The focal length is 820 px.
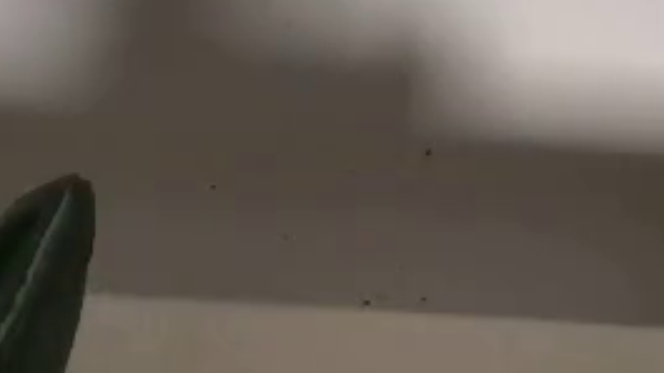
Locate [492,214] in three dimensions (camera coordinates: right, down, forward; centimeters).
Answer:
(6.1, 1.1, 30.8)

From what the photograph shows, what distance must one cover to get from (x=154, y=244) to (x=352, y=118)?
0.088 metres

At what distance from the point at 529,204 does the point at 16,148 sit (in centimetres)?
19.3

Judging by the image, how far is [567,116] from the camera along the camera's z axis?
31.2 cm

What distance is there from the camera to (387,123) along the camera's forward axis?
312 millimetres

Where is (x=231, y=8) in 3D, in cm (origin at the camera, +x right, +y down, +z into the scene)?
(-3.8, -6.7, 31.4)

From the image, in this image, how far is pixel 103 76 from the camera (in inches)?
12.20

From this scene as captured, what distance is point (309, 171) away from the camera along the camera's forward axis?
1.015ft

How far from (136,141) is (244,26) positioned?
0.195 ft

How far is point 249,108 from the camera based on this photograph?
311 millimetres

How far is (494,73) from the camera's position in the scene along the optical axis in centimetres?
31.4

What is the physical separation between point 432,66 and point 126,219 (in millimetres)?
129

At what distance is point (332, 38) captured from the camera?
31.5cm

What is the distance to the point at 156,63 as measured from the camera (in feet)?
1.022

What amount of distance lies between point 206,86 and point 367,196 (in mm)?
73

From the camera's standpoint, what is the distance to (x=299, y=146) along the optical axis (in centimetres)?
31.0

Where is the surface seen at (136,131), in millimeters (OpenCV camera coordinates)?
(-73, -20, 309)
